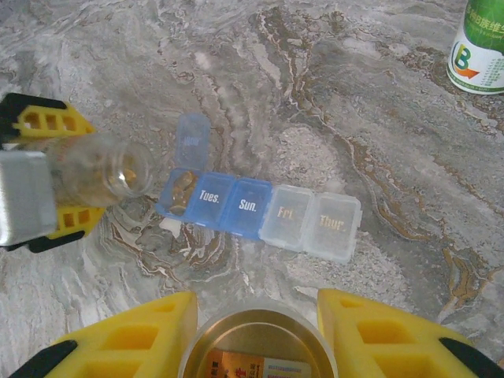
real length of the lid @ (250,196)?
Judging from the image, the lid @ (250,196) is about 4.0 centimeters long.
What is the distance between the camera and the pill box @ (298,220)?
The camera depth at the pill box @ (298,220) is 21.5 centimeters.
